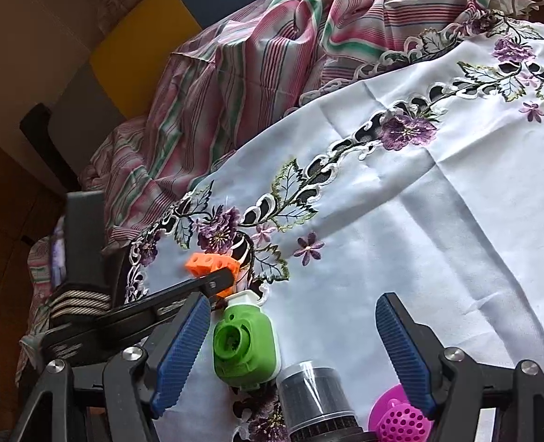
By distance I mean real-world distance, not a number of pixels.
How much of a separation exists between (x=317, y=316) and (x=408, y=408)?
11.0 cm

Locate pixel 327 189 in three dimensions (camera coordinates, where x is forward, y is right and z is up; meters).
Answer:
(0.276, 0.055, 0.031)

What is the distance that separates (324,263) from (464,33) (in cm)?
37.5

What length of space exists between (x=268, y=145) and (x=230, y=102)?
7.21 inches

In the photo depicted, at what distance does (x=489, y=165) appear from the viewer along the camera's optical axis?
0.19m

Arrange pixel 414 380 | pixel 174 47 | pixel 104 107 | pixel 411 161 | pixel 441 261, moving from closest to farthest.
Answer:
pixel 414 380, pixel 441 261, pixel 411 161, pixel 174 47, pixel 104 107

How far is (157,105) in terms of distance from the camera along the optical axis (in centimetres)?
63.0

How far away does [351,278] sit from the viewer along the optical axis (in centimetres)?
21.6

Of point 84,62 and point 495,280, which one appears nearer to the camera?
point 495,280

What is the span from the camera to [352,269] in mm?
219

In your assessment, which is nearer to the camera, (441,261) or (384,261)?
(441,261)

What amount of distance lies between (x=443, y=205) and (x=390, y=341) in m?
0.15

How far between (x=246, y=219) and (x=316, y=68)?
255 mm

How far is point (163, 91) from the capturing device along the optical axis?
0.62 m

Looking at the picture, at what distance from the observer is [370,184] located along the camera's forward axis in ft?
0.81

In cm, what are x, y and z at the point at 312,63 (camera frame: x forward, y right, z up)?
(38.9, 5.9, 24.2)

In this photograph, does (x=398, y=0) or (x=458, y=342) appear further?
(x=398, y=0)

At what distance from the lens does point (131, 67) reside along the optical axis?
72.6cm

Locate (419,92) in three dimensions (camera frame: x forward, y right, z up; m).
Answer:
(0.269, 0.165, 0.146)

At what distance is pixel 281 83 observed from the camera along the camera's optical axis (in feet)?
1.33

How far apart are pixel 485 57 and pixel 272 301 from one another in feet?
1.26

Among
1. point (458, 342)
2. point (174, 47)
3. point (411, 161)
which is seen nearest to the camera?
point (458, 342)

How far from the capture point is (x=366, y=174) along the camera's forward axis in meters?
0.26
